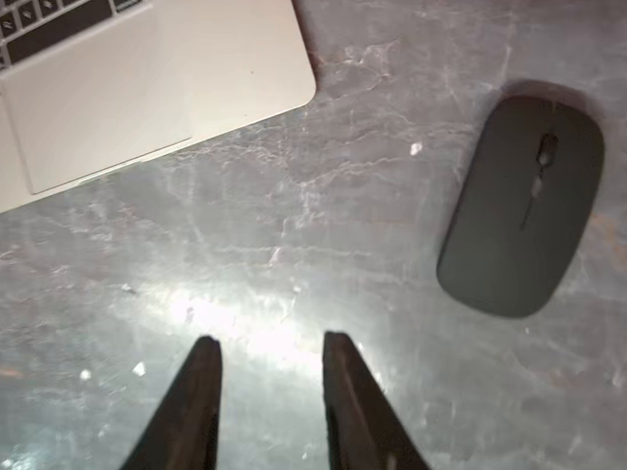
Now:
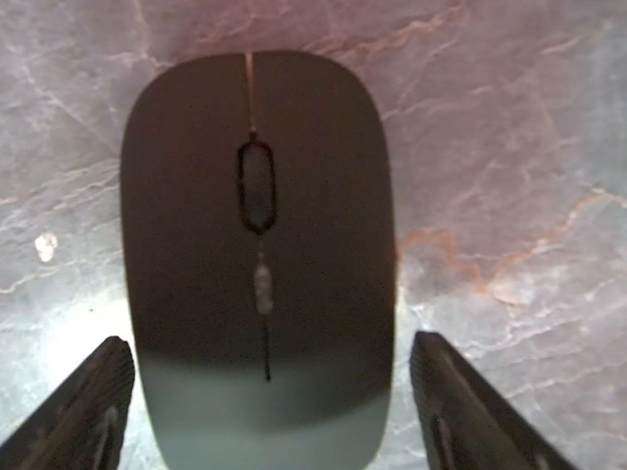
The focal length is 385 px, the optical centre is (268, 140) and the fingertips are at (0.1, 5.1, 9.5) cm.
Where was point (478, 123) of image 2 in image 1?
out of view
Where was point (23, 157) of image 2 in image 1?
[426, 108]
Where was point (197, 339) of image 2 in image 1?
[497, 197]
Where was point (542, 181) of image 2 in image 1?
out of view
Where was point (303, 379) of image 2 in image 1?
[537, 234]
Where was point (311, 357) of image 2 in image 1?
[544, 226]
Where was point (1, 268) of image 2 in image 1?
[391, 149]
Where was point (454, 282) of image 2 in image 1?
[607, 251]
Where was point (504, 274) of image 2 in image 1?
out of view
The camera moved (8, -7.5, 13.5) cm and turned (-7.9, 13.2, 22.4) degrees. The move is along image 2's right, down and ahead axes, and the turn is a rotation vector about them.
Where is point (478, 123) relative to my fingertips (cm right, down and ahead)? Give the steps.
In image 1: out of view, so can't triangulate
Estimated depth ≈ 9.6 cm
Right of the camera = (x - centre x) * depth / focal length = (478 - 268) * 9.6 / 385 = 5.2 cm
Down from the camera = (y - centre y) * depth / focal length = (123 - 140) * 9.6 / 385 = -0.4 cm
From the fingertips = (right, down, depth) - fingertips = (5.2, -0.4, 9.6) - (0.1, 5.1, 9.5) = (5.1, -5.5, 0.1) cm
Would closing now pinch that exact spot? no
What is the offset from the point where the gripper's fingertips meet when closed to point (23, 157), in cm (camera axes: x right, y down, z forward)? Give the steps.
In image 1: (426, 108)
Lens distortion: small
With the camera's turn undone = (426, 108) rotated by (7.9, -13.2, -22.4) degrees = (302, 18)
Disparity in x = 302 - 23 = 279 px
Pixels from centre = 302 - 268 = 34 px
Depth = (focal length * move right - pixels from centre * move ahead) / disparity = (385 * 8 - 34 * 13.5) / 279 = (3080 - 459) / 279 = 2621 / 279 = 9.4 cm
Right of the camera = (x - centre x) * depth / focal length = (23 - 268) * 9.4 / 385 = -6.0 cm
Down from the camera = (y - centre y) * depth / focal length = (157 - 140) * 9.4 / 385 = 0.4 cm
From the fingertips = (right, down, depth) - fingertips = (-6.0, 0.4, 9.4) - (0.1, 5.1, 9.5) = (-6.1, -4.7, -0.1) cm
Would closing now pinch that exact spot? no
